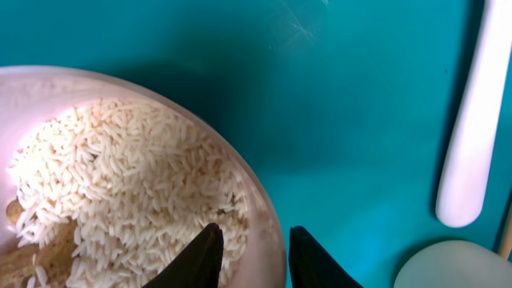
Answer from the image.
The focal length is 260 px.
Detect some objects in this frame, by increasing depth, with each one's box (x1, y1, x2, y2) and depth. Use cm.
1. brown wooden stick: [0, 200, 77, 288], 9.7 cm
2. white rice: [9, 98, 248, 287], 10.5 cm
3. white plastic handle: [436, 0, 512, 227], 12.1 cm
4. white round object: [394, 241, 512, 288], 12.4 cm

